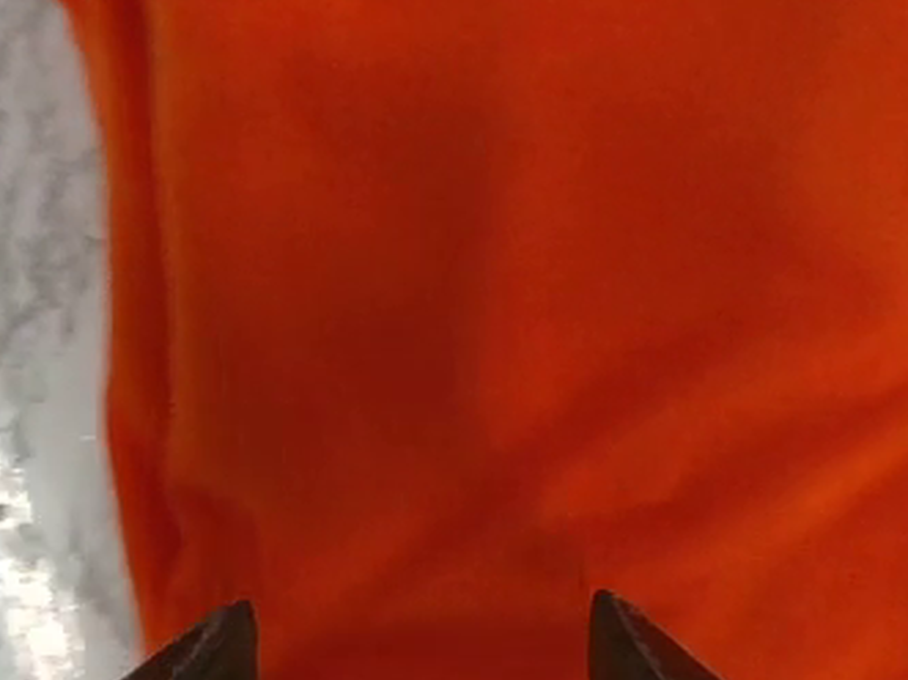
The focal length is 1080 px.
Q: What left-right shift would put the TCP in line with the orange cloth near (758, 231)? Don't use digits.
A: Right: two inches.
